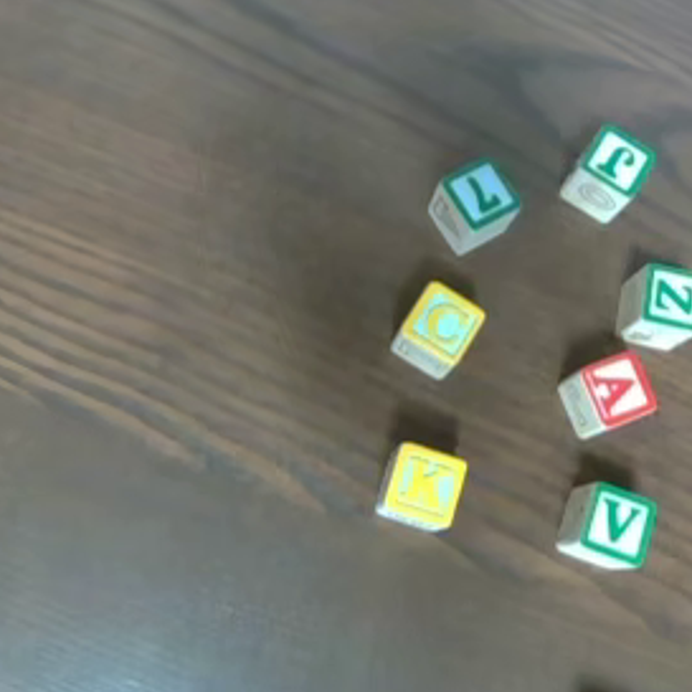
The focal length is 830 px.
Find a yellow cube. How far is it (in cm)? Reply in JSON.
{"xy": [422, 485], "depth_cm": 35.3}
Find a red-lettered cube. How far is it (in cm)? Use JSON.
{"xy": [607, 396], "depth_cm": 37.2}
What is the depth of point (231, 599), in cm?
36.2
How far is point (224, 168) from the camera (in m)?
0.404
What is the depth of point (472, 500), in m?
0.385
